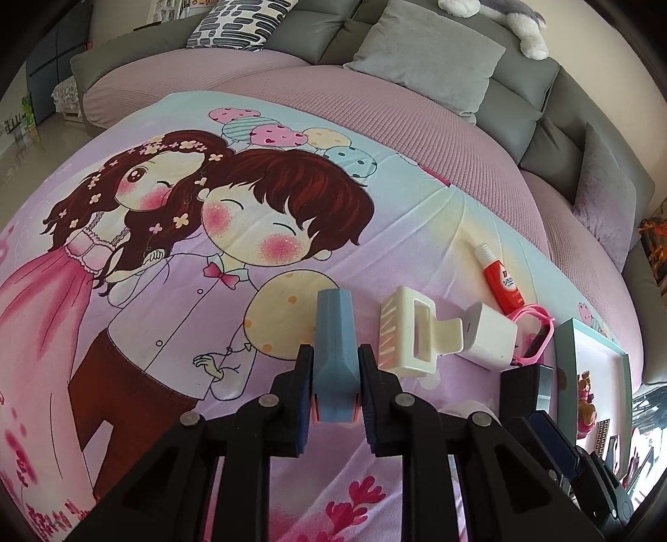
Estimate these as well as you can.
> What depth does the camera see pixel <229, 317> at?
14.7 centimetres.
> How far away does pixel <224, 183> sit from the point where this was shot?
18.7 centimetres.
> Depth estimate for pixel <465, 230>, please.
24.2 centimetres.
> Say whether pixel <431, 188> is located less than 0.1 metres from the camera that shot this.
No.
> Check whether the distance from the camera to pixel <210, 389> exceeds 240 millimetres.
No.
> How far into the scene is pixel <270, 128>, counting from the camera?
24.8 centimetres.
